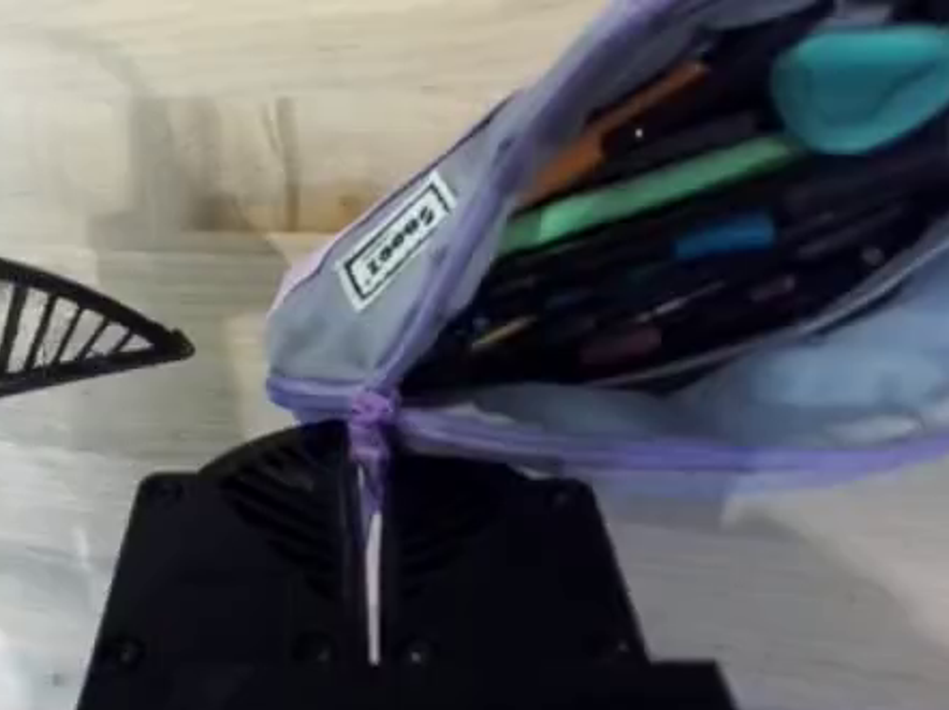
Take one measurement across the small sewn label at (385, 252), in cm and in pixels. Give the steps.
True span ~ 4.1 cm
Edges: (346, 292), (449, 189)
Span in the image = sqrt((449 - 346)**2 + (292 - 189)**2) = 146 px
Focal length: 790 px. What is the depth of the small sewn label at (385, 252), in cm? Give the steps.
Depth = focal length * true span / span in the image = 790 * 4.1 / 146 = 22.2 cm
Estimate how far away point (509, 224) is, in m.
0.222
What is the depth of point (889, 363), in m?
0.205
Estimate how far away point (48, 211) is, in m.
0.308
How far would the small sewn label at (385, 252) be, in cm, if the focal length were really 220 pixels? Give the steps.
Depth = focal length * true span / span in the image = 220 * 4.1 / 146 = 6.2 cm
